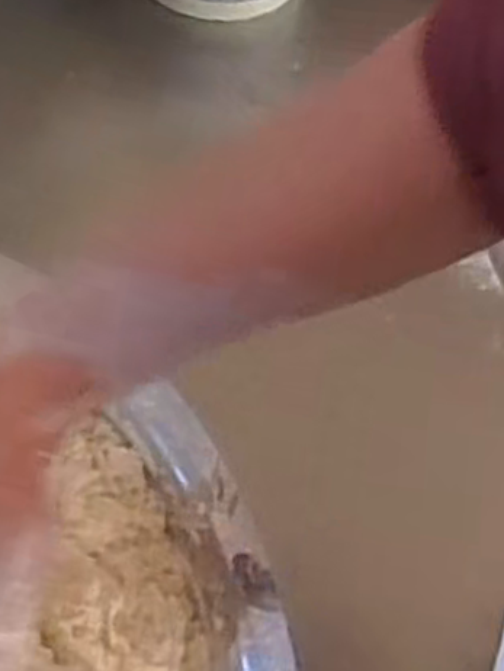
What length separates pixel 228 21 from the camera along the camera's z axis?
3.124 feet

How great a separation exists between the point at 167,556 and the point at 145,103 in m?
0.475

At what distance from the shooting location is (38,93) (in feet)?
2.893

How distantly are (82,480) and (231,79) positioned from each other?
475 millimetres

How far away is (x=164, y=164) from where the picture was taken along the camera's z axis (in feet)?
2.727

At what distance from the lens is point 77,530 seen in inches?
20.68

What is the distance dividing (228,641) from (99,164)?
0.436 meters

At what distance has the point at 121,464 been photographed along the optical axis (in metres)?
0.558

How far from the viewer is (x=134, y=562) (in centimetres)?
54.0

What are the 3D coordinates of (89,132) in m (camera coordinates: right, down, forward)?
(-0.138, -0.171, 0.853)

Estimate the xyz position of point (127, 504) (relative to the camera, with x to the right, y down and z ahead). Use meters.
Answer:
(-0.066, 0.086, 0.554)

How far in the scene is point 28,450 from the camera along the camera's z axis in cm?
38.5

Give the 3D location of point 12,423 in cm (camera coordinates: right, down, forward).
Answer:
(-8.7, 3.1, 38.0)

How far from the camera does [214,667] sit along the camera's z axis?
517 millimetres

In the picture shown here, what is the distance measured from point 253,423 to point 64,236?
21.9 cm

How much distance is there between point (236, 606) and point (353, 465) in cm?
30.5

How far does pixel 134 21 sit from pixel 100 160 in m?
0.196

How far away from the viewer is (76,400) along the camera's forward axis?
1.250ft
